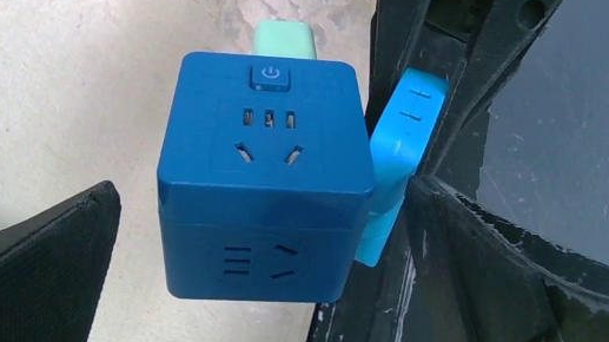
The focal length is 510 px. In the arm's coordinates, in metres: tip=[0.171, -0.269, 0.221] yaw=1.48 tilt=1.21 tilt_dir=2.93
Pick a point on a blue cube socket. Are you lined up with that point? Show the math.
Blue cube socket: pixel (265, 175)
Going straight down, the gripper lands at: (269, 185)
Gap right in the picture ≈ -0.006 m
Gap up in the picture ≈ -0.001 m
Picture right, in the arm's axes = (cos(yaw), sin(yaw)) = (cos(1.48), sin(1.48)) = (0.091, 0.996)
Picture up, in the arm's axes = (-sin(yaw), cos(yaw)) = (-0.996, 0.091)
Move = gap right × picture right + gap up × picture up = -0.006 × (0.091, 0.996) + (-0.001) × (-0.996, 0.091) = (0.000, -0.006) m
Goal = tip + move = (0.171, -0.269) + (0.000, -0.006) = (0.171, -0.275) m
Length of the move = √(0.000² + (-0.006)²) = 0.006 m
Lined up (within 0.02 m)? 0.006 < 0.02, so yes
